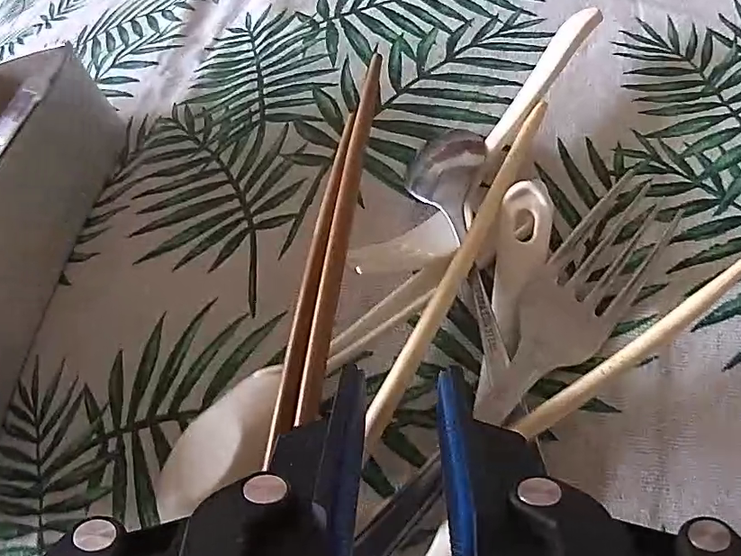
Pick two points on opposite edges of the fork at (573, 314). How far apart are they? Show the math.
Physical size ≈ 2.8 cm
Edges: (529, 282), (608, 339)
Apparent size = √((608 − 529)² + (339 − 282)²) = 97 px
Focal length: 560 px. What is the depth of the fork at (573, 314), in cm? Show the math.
Depth = focal length × physical size / apparent size = 560 × 2.8 / 97 = 16.2 cm
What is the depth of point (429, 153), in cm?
19.1
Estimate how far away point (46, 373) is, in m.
0.177
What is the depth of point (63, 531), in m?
0.141
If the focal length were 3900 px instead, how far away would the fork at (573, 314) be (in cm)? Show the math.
Depth = focal length × physical size / apparent size = 3900 × 2.8 / 97 = 112.6 cm
